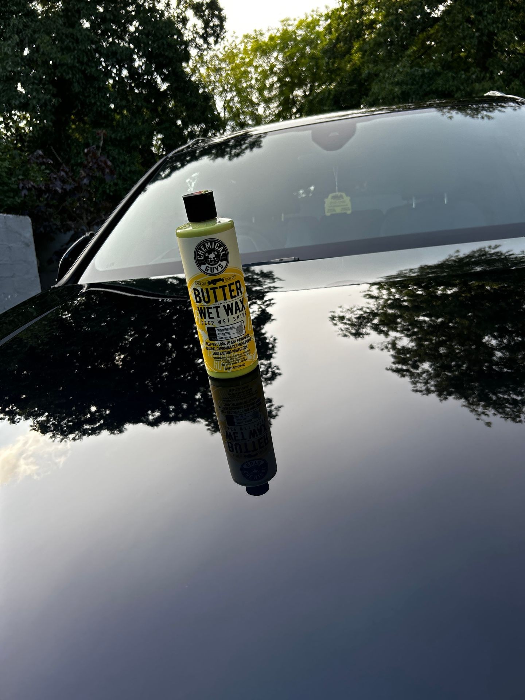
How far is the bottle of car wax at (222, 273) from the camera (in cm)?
95.7
